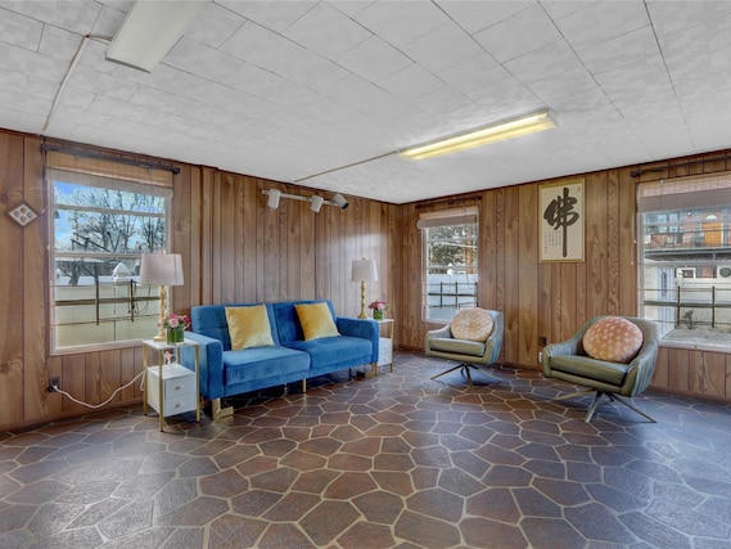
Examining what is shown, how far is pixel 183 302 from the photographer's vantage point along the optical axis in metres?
4.26

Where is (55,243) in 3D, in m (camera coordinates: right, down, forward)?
(-2.71, -0.27, 3.60)

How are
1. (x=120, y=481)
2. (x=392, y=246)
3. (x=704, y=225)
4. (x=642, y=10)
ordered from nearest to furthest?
(x=642, y=10), (x=120, y=481), (x=704, y=225), (x=392, y=246)

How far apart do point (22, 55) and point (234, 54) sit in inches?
46.0

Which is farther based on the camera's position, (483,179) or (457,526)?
(483,179)

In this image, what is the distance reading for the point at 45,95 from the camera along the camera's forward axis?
2.72m

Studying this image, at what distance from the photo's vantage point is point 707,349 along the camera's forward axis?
384 cm

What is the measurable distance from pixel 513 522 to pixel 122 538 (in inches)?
75.6

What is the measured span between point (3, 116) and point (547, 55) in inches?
150

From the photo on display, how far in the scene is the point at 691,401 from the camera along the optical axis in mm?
3773

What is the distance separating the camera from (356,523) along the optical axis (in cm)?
204

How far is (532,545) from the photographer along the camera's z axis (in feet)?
6.04

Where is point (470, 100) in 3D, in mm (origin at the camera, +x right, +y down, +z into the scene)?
(735, -1204, 2745)

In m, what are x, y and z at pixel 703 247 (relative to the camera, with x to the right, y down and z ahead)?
(3.46, -0.28, 3.97)

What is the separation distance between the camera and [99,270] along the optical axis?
3.95m

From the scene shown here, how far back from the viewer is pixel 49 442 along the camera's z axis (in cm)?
307

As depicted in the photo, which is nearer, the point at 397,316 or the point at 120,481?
the point at 120,481

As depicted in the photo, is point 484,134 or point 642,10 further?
point 484,134

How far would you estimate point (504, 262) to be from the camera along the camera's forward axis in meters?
5.35

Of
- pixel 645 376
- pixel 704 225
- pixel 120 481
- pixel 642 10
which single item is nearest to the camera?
pixel 642 10

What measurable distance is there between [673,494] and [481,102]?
269 centimetres

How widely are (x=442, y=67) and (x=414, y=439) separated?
2.57 m

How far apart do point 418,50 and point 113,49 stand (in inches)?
61.8
